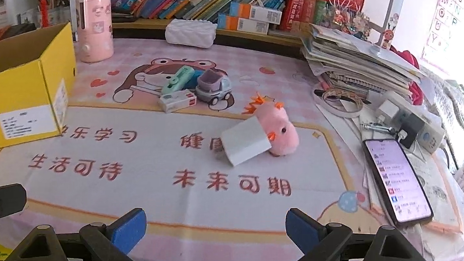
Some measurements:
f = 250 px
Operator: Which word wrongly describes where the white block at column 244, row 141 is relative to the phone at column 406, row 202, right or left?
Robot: Right
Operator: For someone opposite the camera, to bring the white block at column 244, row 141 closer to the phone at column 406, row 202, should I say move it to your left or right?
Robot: Left
